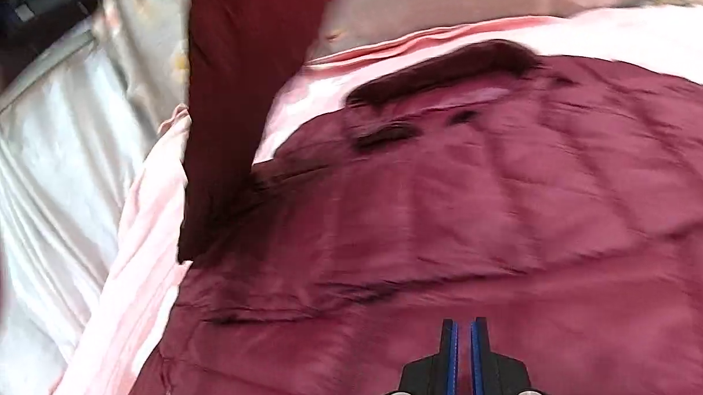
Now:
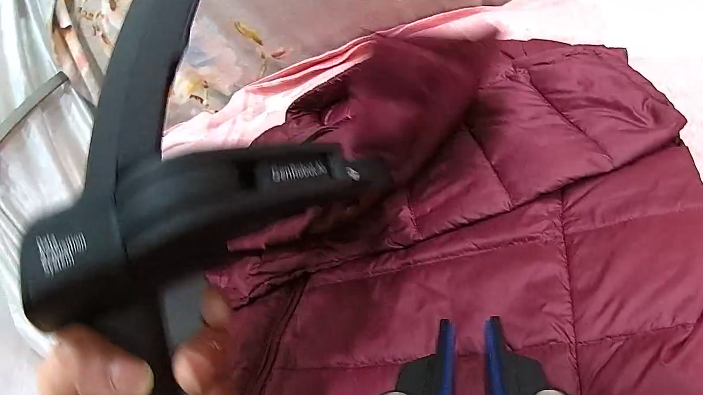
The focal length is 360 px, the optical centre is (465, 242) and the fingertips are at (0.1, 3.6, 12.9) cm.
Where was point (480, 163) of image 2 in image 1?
[597, 194]
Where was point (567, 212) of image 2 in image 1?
[693, 257]
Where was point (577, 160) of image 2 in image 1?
[695, 203]
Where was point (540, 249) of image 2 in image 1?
[672, 292]
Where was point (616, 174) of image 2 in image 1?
out of view
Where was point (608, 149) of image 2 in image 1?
out of view
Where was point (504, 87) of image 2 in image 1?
[608, 112]
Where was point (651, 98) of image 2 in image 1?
out of view
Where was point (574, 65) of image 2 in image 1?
[675, 100]
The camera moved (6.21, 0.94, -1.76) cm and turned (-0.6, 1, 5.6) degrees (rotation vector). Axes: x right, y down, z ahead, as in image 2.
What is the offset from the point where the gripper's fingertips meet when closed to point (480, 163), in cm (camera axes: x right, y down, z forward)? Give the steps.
Match in image 1: (597, 194)
Lens distortion: small
Corrected for the turn = (597, 194) rotated by (0.6, -1, -5.6) degrees = (585, 178)
Parallax in x = 585 - 480 = 105 px
Pixels from centre = 585 - 465 = 120 px
Depth = (focal length · move right - pixels from centre · move ahead) / parallax = (360 · 6.21 - 120 · (-1.76)) / 105 = (2235.6 - (-211.2)) / 105 = 2446.8 / 105 = 23.3 cm
Right of the camera = (x - centre x) · depth / focal length = (480 - 465) · 23.3 / 360 = 1.0 cm
Down from the camera = (y - centre y) · depth / focal length = (163 - 242) · 23.3 / 360 = -5.1 cm
Offset = (right, down, depth) - fingertips = (1.0, -5.1, 23.3) - (0.1, 3.6, 12.9) = (0.9, -8.7, 10.4) cm
Would the fingertips close on that exact spot? no
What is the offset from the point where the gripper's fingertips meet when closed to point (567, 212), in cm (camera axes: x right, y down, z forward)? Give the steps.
Match in image 1: (693, 257)
Lens distortion: too large to triangulate
Depth by eye ≈ 18.1 cm
Right of the camera ≈ 5.3 cm
Down from the camera ≈ -1.6 cm
Offset = (right, down, depth) - fingertips = (5.3, -1.6, 18.1) - (0.1, 3.6, 12.9) = (5.2, -5.2, 5.2) cm
Would the fingertips close on that exact spot? no
